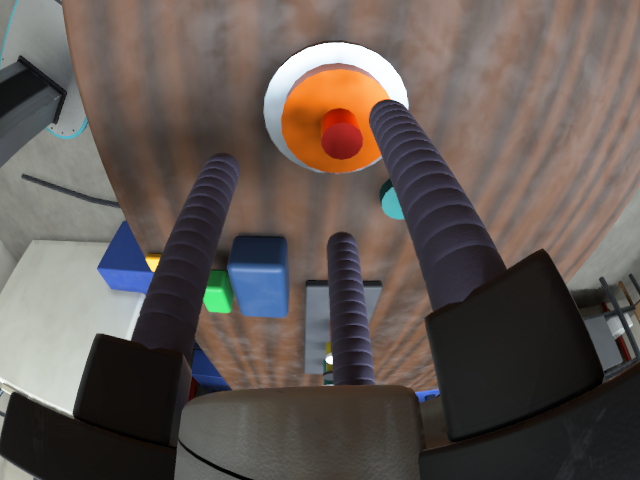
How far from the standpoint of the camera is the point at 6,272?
1.436m

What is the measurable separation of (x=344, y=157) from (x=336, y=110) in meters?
0.033

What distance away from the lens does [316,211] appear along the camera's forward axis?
294 mm

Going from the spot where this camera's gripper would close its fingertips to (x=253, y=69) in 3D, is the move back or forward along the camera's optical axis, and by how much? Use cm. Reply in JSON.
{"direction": "forward", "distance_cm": 5.4}

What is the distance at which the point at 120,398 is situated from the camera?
0.048 meters

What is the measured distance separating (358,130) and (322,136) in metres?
0.022

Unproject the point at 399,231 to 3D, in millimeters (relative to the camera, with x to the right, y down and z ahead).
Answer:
(87, -9, 316)

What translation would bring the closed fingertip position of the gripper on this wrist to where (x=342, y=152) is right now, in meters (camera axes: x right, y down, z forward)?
(0.016, -0.024, 0.041)

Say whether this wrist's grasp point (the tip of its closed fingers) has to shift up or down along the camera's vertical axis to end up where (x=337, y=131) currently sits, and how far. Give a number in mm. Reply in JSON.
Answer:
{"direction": "up", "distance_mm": 34}

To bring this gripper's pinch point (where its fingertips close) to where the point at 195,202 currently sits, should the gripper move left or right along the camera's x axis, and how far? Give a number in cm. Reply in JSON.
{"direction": "left", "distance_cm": 4.1}

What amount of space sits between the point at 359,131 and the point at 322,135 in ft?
0.074

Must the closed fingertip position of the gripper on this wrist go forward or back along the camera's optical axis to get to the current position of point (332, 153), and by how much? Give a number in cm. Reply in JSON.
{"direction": "forward", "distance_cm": 4.2}

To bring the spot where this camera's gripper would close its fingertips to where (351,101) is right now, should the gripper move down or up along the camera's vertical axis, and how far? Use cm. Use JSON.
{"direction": "up", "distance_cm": 6.0}

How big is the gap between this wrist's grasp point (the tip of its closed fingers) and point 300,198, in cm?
14.6

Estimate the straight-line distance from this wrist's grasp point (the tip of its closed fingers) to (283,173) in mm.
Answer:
131

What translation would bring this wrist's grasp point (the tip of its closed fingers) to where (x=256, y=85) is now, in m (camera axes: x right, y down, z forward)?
(-0.047, -0.087, 0.064)

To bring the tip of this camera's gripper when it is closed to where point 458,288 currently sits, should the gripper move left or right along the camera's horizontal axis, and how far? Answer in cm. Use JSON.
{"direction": "right", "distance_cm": 2.5}

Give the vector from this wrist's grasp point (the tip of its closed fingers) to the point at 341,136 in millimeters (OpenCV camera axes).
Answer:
(15, -32, 33)

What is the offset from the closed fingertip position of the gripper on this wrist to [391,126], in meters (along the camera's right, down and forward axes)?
(0.025, -0.006, -0.048)

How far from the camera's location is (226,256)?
34.1 cm
